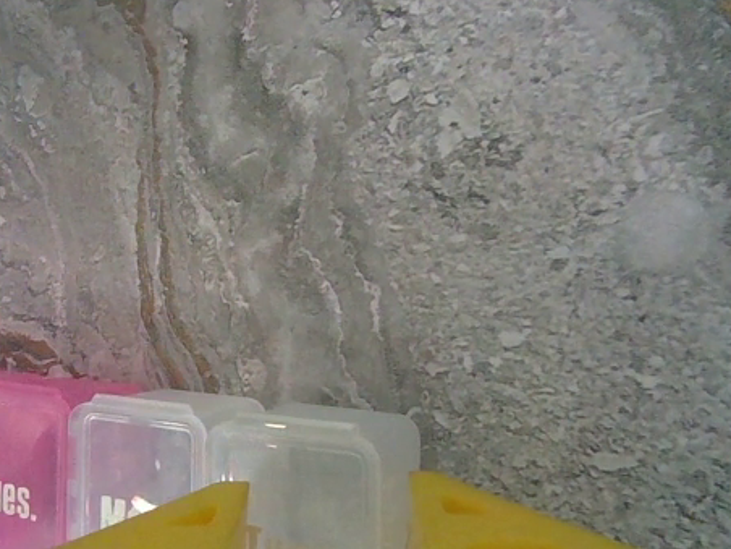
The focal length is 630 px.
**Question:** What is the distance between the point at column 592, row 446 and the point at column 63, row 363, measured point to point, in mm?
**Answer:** Close to 110mm.

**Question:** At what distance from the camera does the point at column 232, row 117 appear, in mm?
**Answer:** Around 122mm.

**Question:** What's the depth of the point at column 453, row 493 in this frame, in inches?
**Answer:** Approximately 3.4in.

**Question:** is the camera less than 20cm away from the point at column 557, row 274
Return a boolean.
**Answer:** true

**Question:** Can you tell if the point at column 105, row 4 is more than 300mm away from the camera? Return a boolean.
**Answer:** false

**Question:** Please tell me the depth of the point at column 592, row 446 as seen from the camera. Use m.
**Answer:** The depth is 0.097m.

